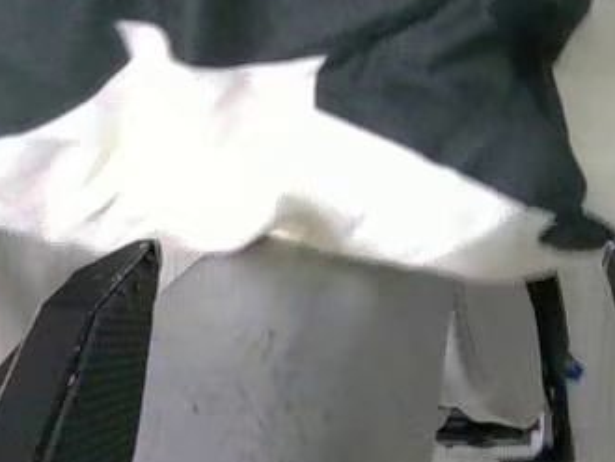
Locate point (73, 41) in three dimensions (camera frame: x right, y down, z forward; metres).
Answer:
(-0.056, -0.045, 0.178)

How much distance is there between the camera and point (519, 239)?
181 millimetres

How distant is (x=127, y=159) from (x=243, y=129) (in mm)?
34

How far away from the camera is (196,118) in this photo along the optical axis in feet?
0.604

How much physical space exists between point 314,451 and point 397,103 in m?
0.077

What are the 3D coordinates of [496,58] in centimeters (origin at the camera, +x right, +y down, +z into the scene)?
(4.1, -3.7, 16.0)

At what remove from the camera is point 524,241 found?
181 millimetres

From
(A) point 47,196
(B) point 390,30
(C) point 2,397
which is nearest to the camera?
(C) point 2,397

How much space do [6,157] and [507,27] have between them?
134 millimetres

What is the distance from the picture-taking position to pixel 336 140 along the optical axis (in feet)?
0.586

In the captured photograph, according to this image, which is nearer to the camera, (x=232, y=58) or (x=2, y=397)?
(x=2, y=397)

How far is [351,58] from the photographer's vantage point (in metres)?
0.166

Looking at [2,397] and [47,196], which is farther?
[47,196]

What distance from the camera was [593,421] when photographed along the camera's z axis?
1.950ft

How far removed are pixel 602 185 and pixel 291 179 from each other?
75 millimetres

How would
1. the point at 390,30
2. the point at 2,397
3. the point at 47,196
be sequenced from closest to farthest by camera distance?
the point at 2,397
the point at 390,30
the point at 47,196

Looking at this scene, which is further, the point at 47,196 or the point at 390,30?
the point at 47,196

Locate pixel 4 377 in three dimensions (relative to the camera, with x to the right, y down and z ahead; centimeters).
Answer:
(-3.1, 1.5, 8.0)

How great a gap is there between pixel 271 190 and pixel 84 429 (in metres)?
0.115

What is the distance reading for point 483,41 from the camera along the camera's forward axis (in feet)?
0.518

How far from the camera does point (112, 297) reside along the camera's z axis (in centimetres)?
9.2

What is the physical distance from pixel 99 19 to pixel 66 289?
99 mm

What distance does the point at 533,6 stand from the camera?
0.155 m
